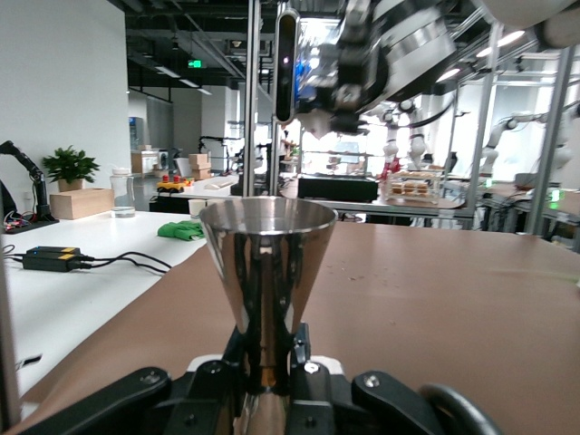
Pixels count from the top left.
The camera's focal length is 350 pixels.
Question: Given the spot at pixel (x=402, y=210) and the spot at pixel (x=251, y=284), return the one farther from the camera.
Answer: the spot at pixel (x=402, y=210)

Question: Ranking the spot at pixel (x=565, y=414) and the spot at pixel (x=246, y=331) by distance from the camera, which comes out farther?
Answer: the spot at pixel (x=565, y=414)

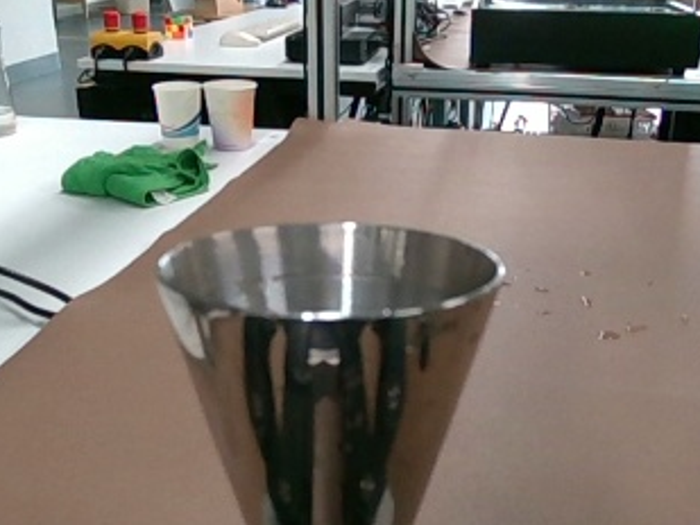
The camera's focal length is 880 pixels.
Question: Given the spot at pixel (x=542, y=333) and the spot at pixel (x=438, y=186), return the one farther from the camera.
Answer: the spot at pixel (x=438, y=186)

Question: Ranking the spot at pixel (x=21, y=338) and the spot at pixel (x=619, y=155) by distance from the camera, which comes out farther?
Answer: the spot at pixel (x=619, y=155)

